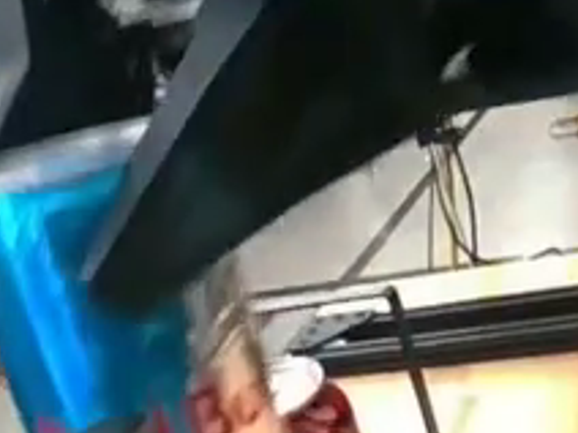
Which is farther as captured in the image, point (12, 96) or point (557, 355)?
point (557, 355)

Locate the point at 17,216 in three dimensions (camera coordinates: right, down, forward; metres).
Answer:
(-0.047, 0.000, 0.158)

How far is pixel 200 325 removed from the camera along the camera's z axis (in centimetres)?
17.0

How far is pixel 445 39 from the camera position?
0.580 ft

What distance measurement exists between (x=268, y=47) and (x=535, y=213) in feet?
10.13

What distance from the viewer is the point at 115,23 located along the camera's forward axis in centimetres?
23.1

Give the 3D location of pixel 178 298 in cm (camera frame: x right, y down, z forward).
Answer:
(-2.0, 1.5, 16.6)

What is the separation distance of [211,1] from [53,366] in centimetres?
7.2

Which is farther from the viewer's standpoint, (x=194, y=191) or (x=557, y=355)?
(x=557, y=355)

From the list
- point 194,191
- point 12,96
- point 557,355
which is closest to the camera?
point 194,191

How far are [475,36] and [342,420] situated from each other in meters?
0.20

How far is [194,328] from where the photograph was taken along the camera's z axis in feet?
0.56

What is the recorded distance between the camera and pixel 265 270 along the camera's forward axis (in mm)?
3541

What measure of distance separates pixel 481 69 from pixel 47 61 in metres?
0.10

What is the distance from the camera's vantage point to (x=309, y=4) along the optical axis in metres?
0.17

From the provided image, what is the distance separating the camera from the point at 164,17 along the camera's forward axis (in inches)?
8.67

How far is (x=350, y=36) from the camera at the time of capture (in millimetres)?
171

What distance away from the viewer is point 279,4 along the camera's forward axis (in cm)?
16.4

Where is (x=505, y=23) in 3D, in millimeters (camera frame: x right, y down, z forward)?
(42, -37, 172)

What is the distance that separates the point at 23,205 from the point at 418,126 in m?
0.08

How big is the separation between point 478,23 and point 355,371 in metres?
0.55

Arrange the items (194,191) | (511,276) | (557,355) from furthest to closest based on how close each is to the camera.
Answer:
(511,276) → (557,355) → (194,191)
